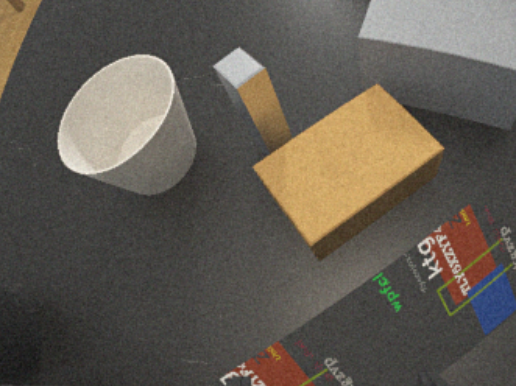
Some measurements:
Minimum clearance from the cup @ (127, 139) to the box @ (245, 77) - 26 mm
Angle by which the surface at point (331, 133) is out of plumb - 90 deg
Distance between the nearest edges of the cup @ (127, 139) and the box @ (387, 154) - 43 mm
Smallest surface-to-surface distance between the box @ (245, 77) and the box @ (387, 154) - 9 mm
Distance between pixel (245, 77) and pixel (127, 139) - 118 mm
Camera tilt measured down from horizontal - 61 deg
